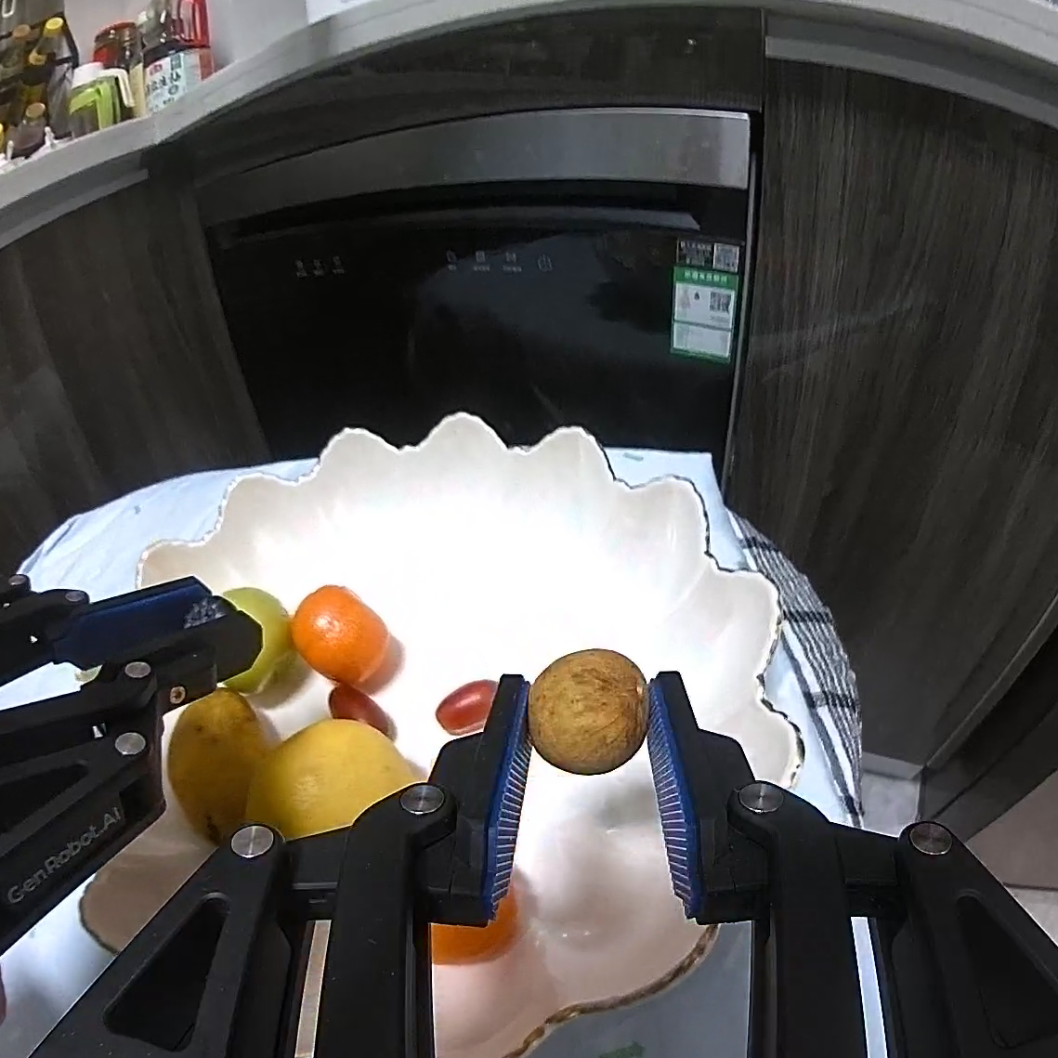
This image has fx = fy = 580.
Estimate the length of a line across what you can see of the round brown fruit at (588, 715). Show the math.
Physical span ≈ 2.6 cm
Endpoints: (588, 648), (588, 776)
Apparent span = 776 - 648 = 128 px
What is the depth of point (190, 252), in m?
0.495
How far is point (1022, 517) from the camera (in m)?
0.344
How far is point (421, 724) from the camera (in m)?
0.226
